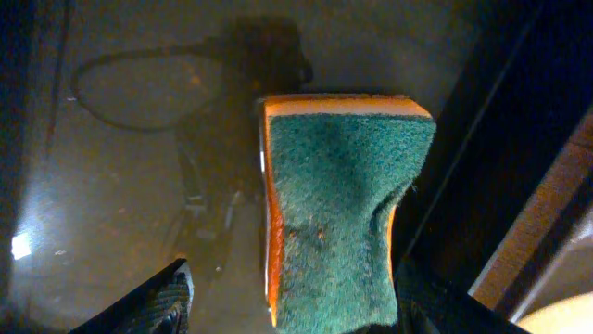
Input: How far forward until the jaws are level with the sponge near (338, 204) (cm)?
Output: 1.9
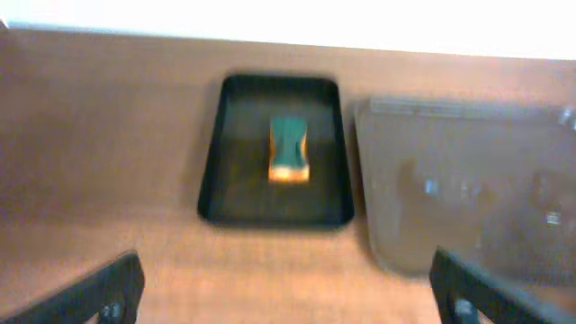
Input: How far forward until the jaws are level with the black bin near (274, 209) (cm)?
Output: 24.3
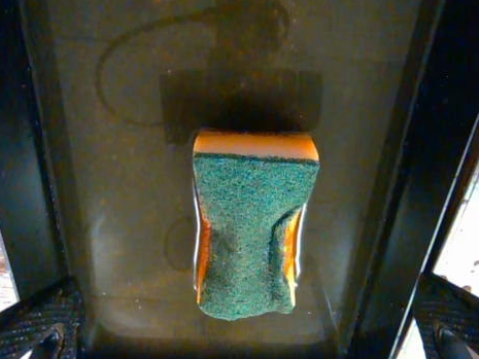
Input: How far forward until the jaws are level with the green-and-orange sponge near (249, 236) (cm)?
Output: 5.4
